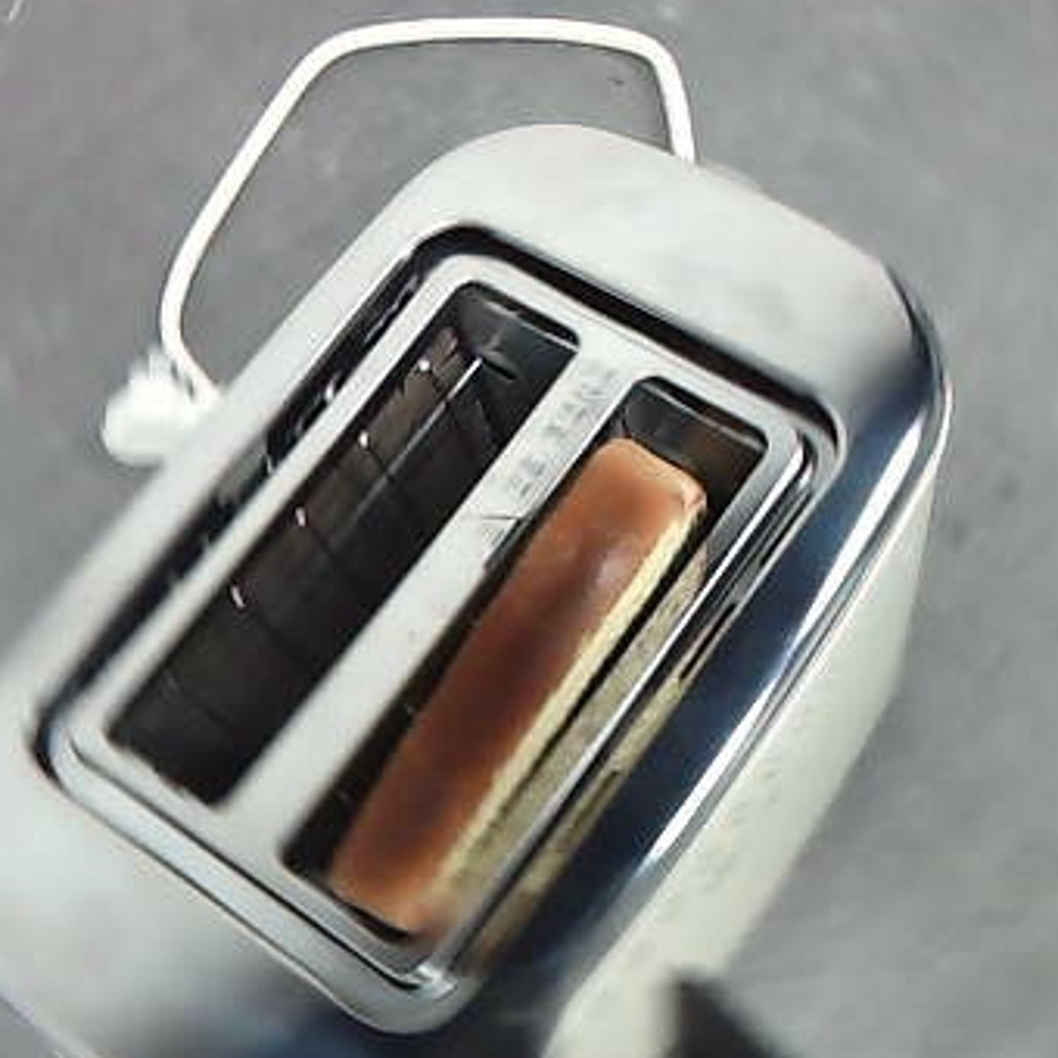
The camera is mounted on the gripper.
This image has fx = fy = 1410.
Prompt: If the robot picked up the bread, which way would it have to carry it in the image to reach the toaster, down or up?
1) down 2) up
Response: 1) down

Prompt: Would a finger opening of 10 mm be wide enough for the bread?
1) Yes 2) No
Response: 2) No

Prompt: If the camera stays put, does the toaster need to go right or left to end up horizontally centred?
1) right 2) left
Response: 1) right

